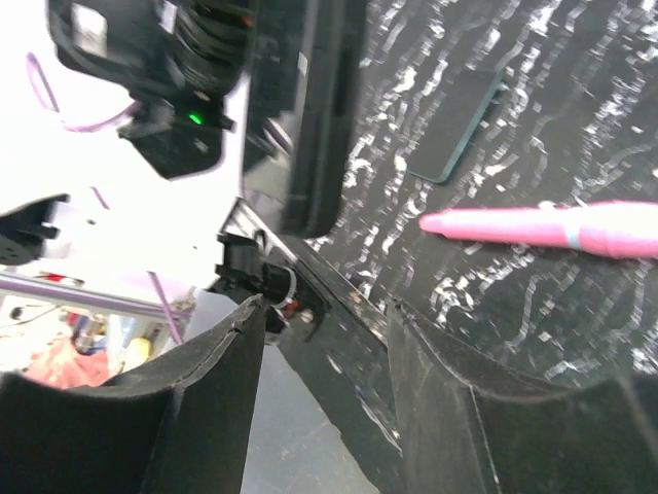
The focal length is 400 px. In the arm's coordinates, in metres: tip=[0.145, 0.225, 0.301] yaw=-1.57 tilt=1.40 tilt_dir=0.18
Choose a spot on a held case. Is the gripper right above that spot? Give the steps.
Held case: at (314, 113)
Spot straight below the gripper: (580, 383)
Offset right in the picture ≈ 0.035 m (measured parallel to the ground, though from here the point appears left of the landing spot)
Offset up in the picture ≈ 0.042 m
Picture right, in the arm's axes = (cos(yaw), sin(yaw)) = (cos(-1.57), sin(-1.57)) = (0.001, -1.000)
Picture up, in the arm's axes = (-sin(yaw), cos(yaw)) = (1.000, 0.001)
Move = offset right × picture right + offset up × picture up = 0.035 × (0.001, -1.000) + 0.042 × (1.000, 0.001) = (0.042, -0.035) m
Target = tip + move = (0.145, 0.225) + (0.042, -0.035) = (0.187, 0.190) m
Length of the move = √(0.042² + (-0.035)²) = 0.055 m
Lined up (within 0.02 m)? 0.055 ≥ 0.02, so no
